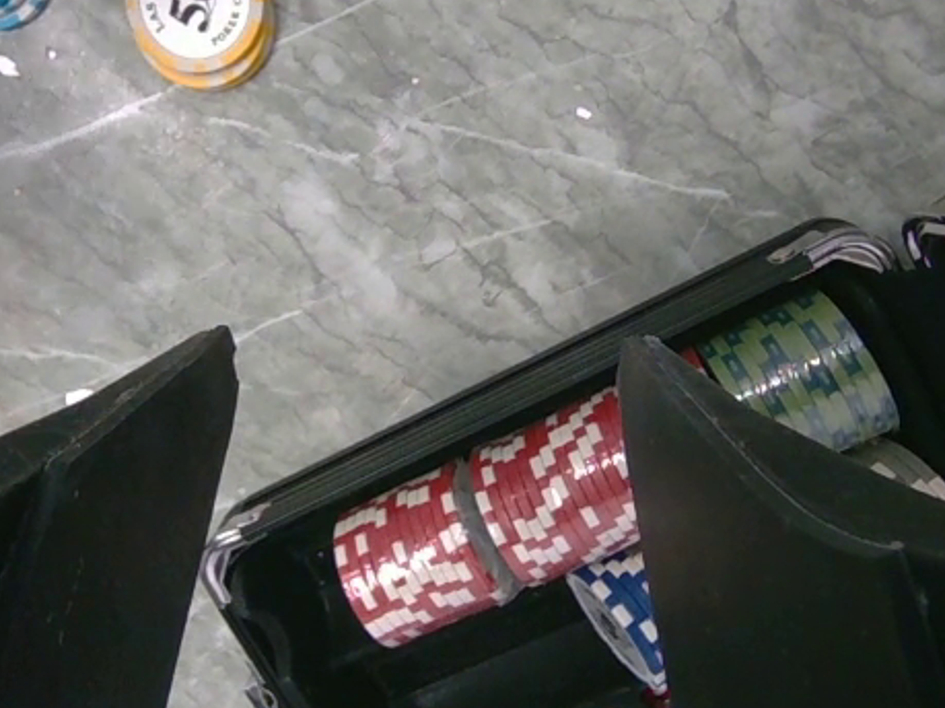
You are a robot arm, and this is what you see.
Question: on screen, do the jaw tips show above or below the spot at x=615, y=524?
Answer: above

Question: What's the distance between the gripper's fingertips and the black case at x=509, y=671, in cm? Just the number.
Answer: 17.4

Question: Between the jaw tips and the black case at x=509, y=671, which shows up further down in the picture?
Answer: the black case at x=509, y=671

